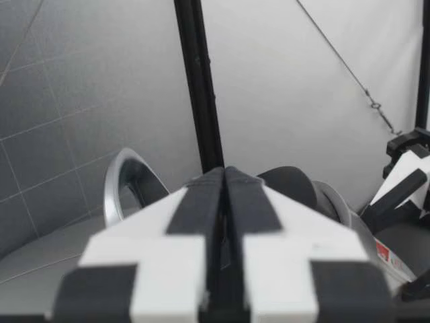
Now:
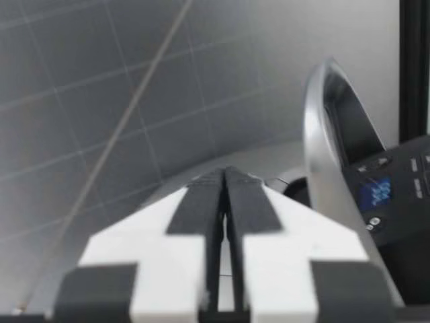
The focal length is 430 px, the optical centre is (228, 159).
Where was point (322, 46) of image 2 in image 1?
[128, 124]
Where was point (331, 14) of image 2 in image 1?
[132, 98]
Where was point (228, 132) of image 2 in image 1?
[48, 212]
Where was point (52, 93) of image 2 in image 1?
out of view
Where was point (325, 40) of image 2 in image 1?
[130, 120]
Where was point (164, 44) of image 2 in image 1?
out of view
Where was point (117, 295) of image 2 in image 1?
on the gripper
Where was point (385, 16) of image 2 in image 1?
[178, 95]
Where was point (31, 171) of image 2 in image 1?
out of view
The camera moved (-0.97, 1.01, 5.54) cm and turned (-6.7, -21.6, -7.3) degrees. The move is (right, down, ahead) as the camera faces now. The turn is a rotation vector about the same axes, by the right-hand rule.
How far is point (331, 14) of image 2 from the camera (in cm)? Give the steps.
Match in image 1: (132, 98)
Lens distortion: small
Without the rotation = (132, 98) rotated by (6.7, 21.6, 7.3) degrees = (308, 44)
Disparity in y = 44 - 14 = 30 px
Pixels from centre = 44 - 159 = -115 px
Depth = (focal length * move down - pixels from centre * move ahead) / disparity = (430 * 1.01 - (-115) * 5.54) / 30 = (434.3 - (-637.1)) / 30 = 1071.4 / 30 = 35.7 cm
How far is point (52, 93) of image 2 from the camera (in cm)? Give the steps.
Match in image 1: out of view, so can't triangulate
Depth ~ 26.9 cm
